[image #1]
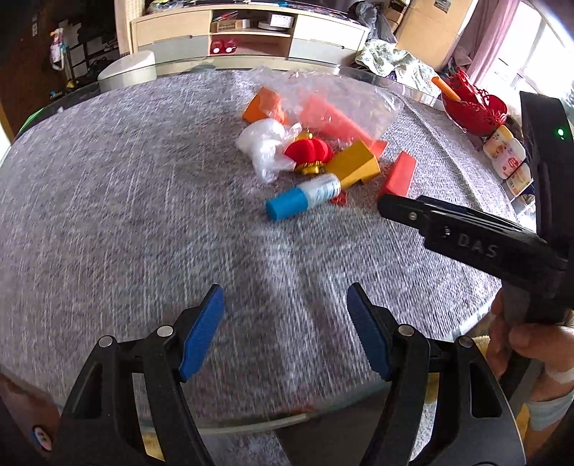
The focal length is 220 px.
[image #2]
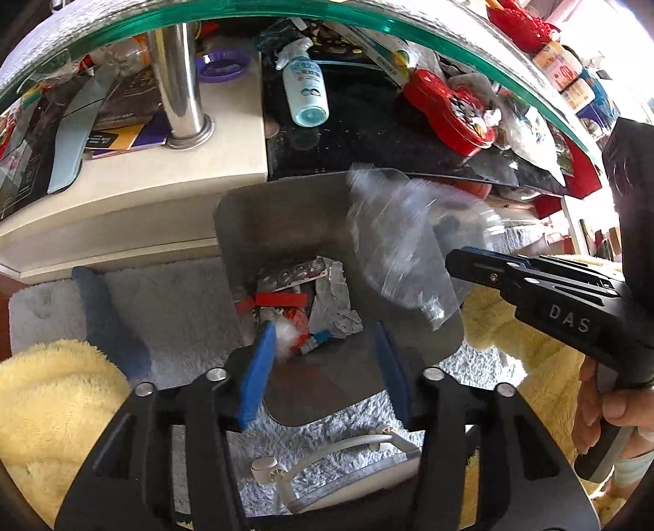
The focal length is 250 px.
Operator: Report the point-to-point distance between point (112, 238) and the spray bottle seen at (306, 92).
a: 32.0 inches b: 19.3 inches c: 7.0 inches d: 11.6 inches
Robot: d
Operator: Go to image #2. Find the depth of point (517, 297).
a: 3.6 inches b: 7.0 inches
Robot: a
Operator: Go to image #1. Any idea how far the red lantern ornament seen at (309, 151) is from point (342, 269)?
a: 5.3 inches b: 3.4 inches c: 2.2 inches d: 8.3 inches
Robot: b
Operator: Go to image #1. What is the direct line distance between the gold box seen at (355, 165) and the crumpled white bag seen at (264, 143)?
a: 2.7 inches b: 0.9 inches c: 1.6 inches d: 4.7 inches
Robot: a
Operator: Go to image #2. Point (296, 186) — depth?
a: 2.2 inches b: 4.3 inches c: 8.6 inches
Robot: c
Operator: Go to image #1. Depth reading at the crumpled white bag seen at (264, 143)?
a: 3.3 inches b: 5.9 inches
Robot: b
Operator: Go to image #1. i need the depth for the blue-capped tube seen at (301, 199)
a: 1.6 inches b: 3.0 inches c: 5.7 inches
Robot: c
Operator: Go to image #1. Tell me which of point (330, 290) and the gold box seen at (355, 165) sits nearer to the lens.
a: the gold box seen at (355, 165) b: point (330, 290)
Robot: b
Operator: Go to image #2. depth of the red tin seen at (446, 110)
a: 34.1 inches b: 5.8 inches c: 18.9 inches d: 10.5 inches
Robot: d
